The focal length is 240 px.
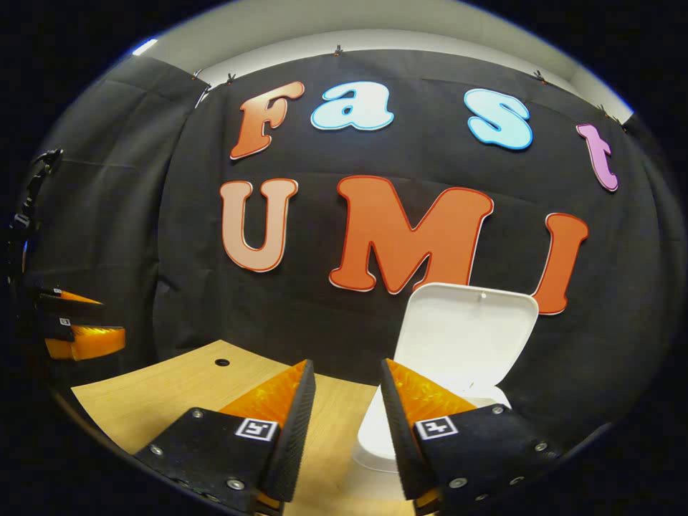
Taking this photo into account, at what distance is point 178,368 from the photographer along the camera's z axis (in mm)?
531

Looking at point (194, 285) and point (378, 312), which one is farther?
point (194, 285)

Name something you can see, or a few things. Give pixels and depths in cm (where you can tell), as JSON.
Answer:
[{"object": "bin", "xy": [378, 441]}, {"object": "lid", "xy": [467, 337], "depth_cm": 27.9}]

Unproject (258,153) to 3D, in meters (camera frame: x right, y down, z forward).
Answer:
(-0.272, -0.380, 0.630)

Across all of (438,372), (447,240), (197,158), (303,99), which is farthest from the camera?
(197,158)

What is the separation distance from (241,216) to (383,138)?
1.612 feet

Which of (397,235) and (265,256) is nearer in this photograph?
(397,235)

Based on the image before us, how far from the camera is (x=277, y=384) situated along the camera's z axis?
105 mm

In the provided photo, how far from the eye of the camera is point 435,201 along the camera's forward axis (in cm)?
48.4

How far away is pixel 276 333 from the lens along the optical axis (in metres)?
0.712

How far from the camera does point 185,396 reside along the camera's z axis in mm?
408

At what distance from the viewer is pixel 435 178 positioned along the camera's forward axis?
1.582 ft

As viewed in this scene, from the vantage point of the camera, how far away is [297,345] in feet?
2.277

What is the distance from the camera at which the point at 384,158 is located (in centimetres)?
51.4

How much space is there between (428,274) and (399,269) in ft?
0.236

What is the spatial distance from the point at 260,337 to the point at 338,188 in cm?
62.5

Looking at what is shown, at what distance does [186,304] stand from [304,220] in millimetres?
601

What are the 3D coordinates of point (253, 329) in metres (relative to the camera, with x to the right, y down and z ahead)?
(-0.327, 0.289, 0.748)
